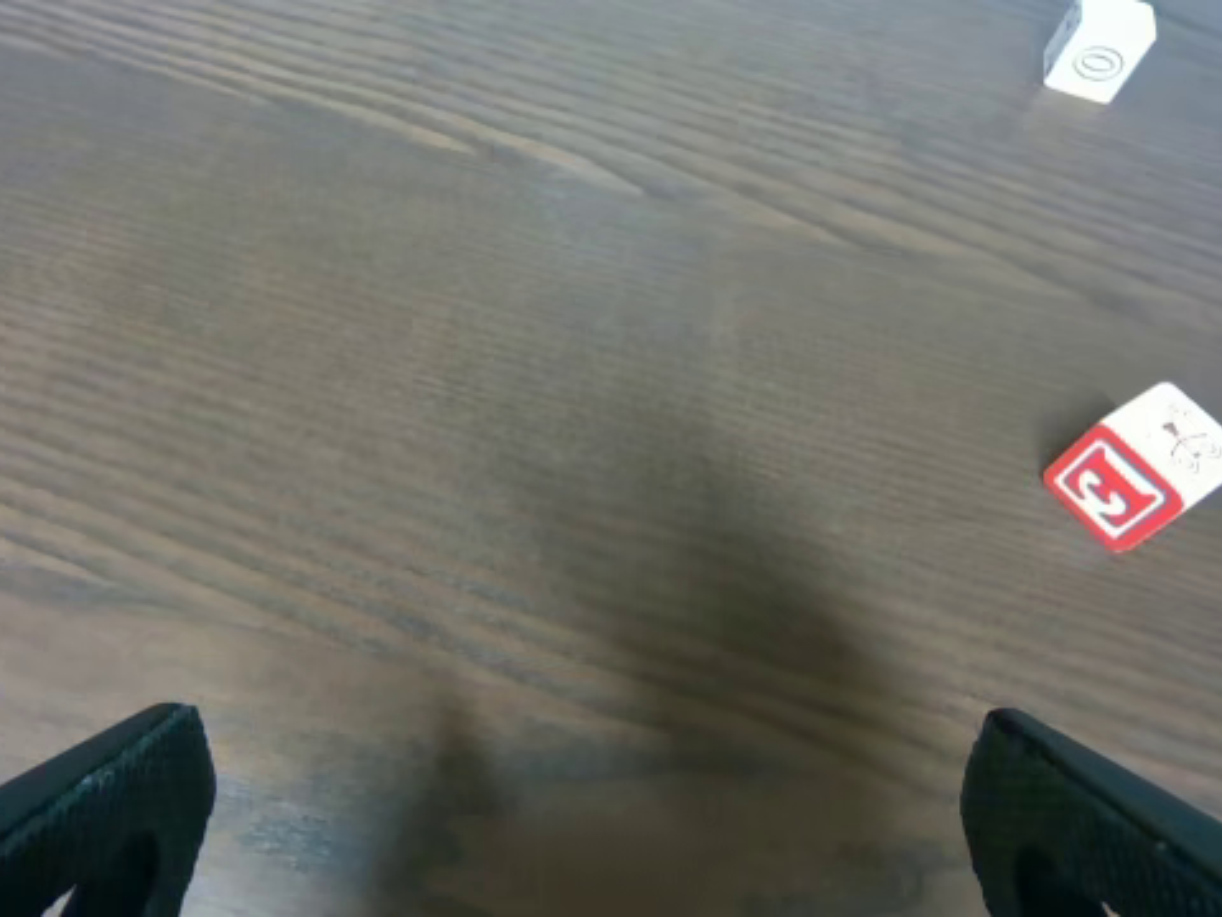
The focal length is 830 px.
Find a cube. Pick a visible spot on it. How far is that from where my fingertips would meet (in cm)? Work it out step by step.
Where the fingertips would meet: at (573, 753), depth ~ 9.5 cm
Cube: at (1154, 457), depth ~ 21.2 cm
Ahead = object depth - fingertip depth = 21.2 - 9.5 = 11.7 cm
Right of the fingertips ~ 14.9 cm
Down from the fingertips ~ -3.5 cm
Straight-line distance = sqrt(ahead**2 + right**2 + down**2) = sqrt(11.7**2 + 14.9**2 + (-3.5)**2) = 19.3 cm
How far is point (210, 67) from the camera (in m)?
0.300
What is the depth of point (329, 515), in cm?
21.1
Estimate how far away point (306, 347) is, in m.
0.238
